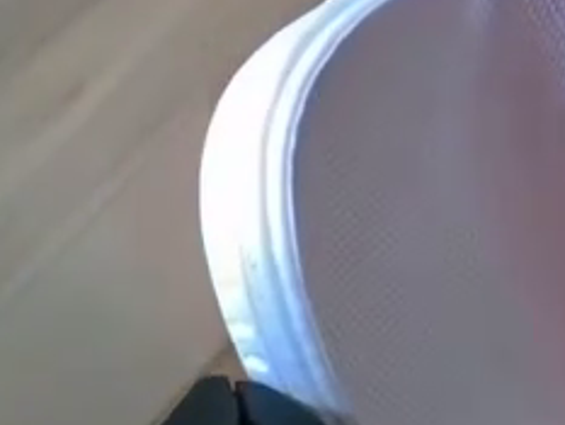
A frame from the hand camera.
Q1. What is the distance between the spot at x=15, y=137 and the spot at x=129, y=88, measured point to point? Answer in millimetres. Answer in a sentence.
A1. A straight line from the spot at x=15, y=137 to the spot at x=129, y=88 would be 19mm long.

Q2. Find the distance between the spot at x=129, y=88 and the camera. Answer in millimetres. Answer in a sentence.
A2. The distance between the lens and the spot at x=129, y=88 is 117mm.

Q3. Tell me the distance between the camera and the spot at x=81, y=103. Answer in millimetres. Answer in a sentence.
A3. From the lens, the spot at x=81, y=103 is about 114mm away.

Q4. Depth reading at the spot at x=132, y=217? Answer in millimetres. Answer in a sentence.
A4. The distance from the camera to the spot at x=132, y=217 comes out to 117mm.

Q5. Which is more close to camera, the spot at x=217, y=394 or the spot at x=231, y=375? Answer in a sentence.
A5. Looking at the spot at x=217, y=394 and the spot at x=231, y=375, what sits nearer the lens is the spot at x=217, y=394.

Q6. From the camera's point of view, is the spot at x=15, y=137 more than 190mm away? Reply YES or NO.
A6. NO.

